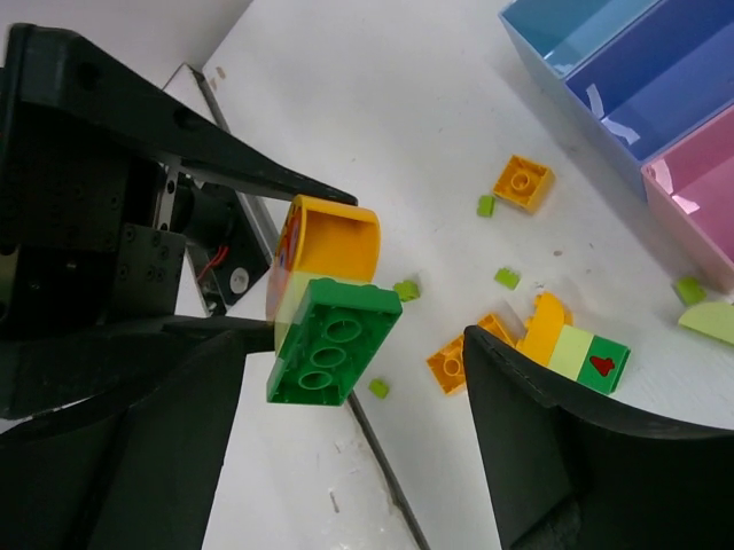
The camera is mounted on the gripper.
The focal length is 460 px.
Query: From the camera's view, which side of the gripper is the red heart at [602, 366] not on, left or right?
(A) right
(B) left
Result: B
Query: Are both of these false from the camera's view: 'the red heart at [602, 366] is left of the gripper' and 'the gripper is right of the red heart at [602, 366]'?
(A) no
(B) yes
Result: B
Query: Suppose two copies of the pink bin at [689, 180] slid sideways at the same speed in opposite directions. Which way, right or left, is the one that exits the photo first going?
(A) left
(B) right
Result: B
